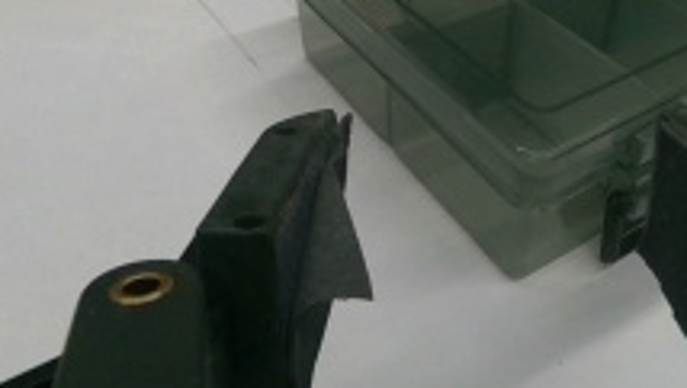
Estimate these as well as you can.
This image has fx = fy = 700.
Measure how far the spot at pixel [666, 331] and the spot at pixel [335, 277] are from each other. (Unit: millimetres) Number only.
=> 125
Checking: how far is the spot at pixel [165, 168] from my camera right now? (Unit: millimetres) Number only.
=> 226
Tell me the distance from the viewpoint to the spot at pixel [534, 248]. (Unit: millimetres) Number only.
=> 181
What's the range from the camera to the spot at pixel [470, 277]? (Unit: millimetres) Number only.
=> 190
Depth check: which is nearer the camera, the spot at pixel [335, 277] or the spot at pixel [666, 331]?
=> spot at pixel [335, 277]
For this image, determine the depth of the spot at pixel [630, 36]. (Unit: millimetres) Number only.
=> 233
